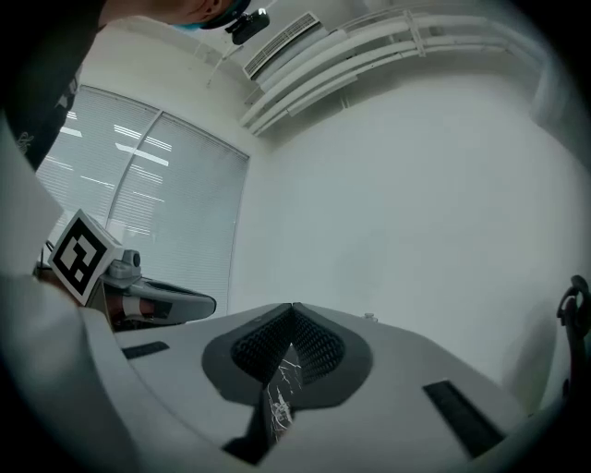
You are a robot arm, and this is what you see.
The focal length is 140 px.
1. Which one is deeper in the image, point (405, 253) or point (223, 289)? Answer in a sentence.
Point (223, 289) is the farther one.
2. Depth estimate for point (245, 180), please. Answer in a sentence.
The camera is 144.3 centimeters from point (245, 180).
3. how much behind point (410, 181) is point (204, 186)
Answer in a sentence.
Point (204, 186) is 44.0 centimeters farther back.
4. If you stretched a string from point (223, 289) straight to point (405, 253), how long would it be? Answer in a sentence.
It's about 144.5 centimeters.
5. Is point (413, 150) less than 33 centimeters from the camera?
No.
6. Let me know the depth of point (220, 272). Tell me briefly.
Close to 117.6 centimeters.
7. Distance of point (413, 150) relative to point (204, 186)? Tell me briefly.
Estimated: 168.1 centimeters.
